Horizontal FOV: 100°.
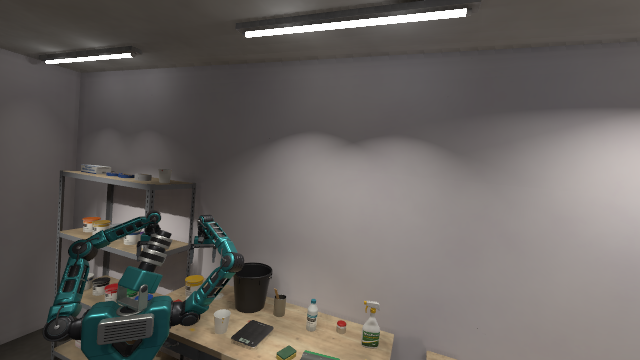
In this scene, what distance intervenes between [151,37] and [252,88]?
71.9cm

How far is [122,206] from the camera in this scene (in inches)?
104.68

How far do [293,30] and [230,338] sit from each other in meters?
1.755

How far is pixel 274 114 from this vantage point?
2.044 m

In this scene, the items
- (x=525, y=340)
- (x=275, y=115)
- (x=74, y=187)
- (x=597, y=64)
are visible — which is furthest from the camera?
(x=74, y=187)

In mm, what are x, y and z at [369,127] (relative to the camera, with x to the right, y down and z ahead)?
(331, -351, 1791)

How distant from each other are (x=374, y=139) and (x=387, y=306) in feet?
3.622

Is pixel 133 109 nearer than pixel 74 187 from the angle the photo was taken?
Yes

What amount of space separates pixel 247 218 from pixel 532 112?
199.0 cm

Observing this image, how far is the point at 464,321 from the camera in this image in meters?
1.604

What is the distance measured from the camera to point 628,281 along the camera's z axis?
4.409 feet

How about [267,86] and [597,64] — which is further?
[267,86]

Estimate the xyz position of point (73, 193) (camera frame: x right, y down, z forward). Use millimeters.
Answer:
(-2685, 147, 2919)

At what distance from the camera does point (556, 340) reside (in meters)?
1.449

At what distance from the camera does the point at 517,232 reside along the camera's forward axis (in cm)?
150.6

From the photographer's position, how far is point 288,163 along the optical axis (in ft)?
6.583

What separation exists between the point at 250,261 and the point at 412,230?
1.264 meters

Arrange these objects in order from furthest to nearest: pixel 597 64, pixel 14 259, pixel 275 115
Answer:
1. pixel 14 259
2. pixel 275 115
3. pixel 597 64

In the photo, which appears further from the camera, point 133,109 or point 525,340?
point 133,109

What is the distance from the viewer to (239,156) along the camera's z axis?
2161 mm

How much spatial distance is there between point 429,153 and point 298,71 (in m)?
1.093

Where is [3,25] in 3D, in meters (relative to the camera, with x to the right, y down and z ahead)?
(-2.175, -1.062, 1.842)

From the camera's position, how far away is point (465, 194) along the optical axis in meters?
1.595
